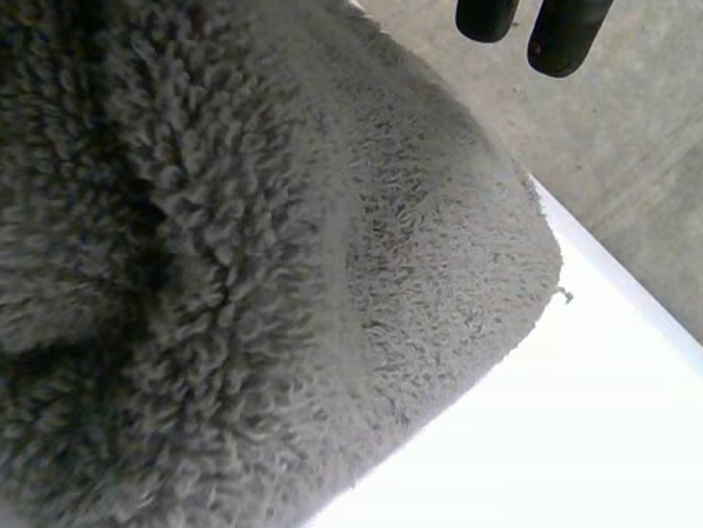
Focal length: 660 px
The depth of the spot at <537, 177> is 708 millimetres.
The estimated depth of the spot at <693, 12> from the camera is 632 millimetres.
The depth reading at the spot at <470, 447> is 188 millimetres.
